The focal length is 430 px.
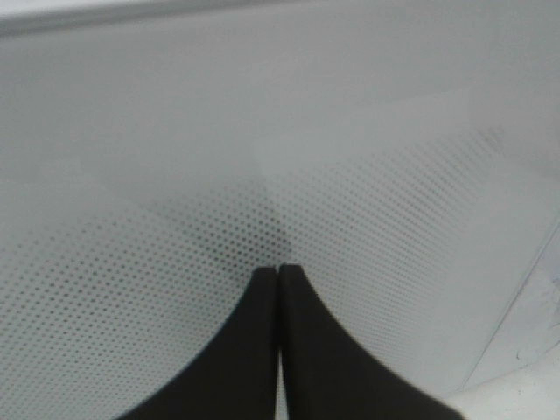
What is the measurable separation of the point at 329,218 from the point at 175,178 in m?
0.049

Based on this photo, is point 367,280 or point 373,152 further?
point 367,280

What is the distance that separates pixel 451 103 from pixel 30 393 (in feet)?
0.478

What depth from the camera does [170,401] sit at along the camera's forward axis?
6.3 cm

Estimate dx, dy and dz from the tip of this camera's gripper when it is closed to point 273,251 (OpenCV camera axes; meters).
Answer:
(-0.001, -0.013, 0.009)

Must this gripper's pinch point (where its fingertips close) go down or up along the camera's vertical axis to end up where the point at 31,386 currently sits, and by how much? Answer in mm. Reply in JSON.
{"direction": "down", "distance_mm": 23}

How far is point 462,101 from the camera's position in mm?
127

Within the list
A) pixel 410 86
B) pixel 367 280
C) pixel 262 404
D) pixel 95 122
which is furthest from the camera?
pixel 367 280

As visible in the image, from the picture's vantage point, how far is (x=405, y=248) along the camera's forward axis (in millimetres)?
153

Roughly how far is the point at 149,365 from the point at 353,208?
0.079 meters

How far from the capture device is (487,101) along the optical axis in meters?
0.131

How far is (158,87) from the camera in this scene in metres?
0.096

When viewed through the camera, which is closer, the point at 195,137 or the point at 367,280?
the point at 195,137

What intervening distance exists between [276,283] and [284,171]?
0.100 ft

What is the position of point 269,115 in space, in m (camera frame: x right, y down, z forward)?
(-0.002, -0.019, 0.107)

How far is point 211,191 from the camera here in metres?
0.112

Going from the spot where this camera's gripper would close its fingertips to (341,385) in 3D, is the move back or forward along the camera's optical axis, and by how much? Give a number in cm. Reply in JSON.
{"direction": "back", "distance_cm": 5.5}

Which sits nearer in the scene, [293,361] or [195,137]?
[293,361]

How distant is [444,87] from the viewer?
0.122 m

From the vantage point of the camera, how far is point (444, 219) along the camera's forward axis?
0.152m

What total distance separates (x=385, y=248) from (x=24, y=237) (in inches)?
4.22

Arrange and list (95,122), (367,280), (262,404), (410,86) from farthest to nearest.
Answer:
(367,280) → (410,86) → (95,122) → (262,404)

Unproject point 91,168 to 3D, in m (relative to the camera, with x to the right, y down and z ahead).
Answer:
(-0.042, -0.005, 0.098)

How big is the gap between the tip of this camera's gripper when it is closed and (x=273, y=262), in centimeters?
1.5

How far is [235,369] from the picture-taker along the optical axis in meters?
0.072

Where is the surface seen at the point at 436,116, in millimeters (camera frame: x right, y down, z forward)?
(46, -22, 127)

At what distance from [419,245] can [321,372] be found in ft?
0.315
